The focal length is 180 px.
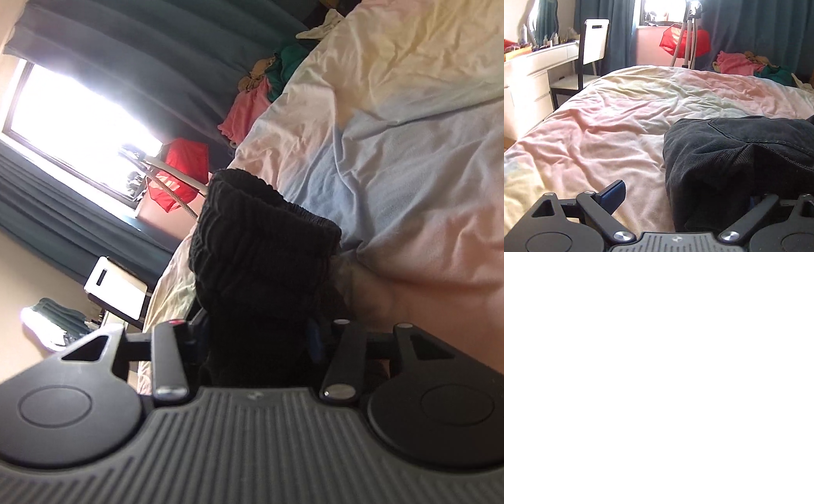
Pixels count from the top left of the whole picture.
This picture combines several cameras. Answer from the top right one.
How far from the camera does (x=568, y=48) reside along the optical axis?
1.361 meters

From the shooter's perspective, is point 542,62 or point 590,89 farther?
point 542,62

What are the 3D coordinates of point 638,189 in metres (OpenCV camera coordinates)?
(-0.033, 0.098, 0.273)

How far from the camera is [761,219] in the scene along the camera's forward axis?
0.066 m

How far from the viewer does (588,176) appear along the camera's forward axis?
0.967 ft

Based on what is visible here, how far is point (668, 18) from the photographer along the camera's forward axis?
1.850 m

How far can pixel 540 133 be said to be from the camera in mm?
391

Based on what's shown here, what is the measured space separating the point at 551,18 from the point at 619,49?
89.1cm

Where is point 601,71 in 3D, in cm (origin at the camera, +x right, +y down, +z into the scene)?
(-65.2, -61.7, 195.7)

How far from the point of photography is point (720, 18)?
1.526 m

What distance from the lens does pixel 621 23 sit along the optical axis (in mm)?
1777

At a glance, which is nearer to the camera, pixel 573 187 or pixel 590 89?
pixel 573 187

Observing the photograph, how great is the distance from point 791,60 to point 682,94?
5.482ft

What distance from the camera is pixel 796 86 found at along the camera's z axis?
1.237 meters

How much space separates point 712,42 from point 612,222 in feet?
6.220

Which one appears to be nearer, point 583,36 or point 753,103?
point 753,103

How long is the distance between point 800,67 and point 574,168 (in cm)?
217.3
